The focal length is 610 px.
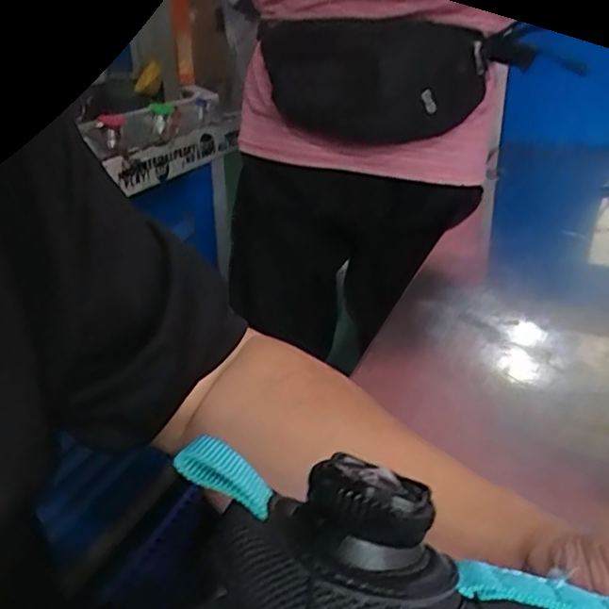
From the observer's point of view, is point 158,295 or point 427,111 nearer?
point 158,295

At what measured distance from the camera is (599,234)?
1.094m

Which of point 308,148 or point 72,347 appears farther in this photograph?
point 308,148

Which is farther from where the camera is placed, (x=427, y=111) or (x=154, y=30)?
(x=154, y=30)

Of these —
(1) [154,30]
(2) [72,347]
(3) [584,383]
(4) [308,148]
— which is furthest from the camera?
(1) [154,30]

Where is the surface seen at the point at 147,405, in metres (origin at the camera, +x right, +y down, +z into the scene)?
(-0.079, 0.051, 0.308)

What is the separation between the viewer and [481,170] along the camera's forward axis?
762mm

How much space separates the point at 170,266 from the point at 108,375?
0.214ft

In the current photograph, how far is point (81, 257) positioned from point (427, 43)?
0.519 meters

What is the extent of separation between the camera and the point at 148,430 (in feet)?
1.047

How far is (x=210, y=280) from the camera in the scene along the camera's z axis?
338 millimetres

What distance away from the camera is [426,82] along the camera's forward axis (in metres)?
0.648

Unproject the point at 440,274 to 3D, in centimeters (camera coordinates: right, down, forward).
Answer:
(18.2, -4.0, 82.0)

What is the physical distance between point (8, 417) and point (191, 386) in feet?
0.307

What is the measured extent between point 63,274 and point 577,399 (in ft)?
3.720

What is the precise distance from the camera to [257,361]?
0.333 metres

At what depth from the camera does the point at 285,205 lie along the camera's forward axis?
0.784 m

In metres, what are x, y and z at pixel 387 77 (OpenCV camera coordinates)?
(0.093, -0.252, 0.684)

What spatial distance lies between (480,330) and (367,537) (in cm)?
97.2

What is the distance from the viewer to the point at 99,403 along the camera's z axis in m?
0.287

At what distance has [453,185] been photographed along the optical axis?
759 millimetres

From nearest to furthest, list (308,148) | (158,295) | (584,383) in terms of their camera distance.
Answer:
(158,295) → (308,148) → (584,383)

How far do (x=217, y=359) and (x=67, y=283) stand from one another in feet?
0.318
